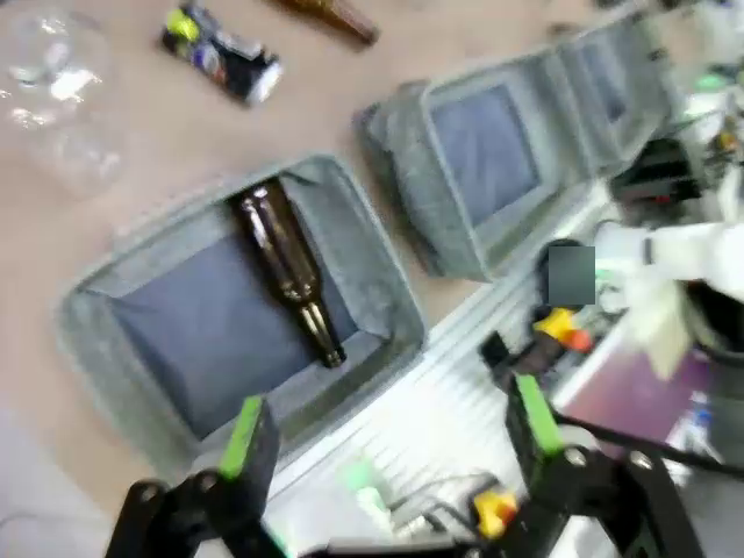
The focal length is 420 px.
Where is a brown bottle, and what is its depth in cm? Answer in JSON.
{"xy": [288, 267], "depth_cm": 37.1}
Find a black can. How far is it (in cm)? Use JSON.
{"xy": [222, 55], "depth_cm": 34.3}
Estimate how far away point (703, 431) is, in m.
1.045
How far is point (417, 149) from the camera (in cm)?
38.6
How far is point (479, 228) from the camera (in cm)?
53.1
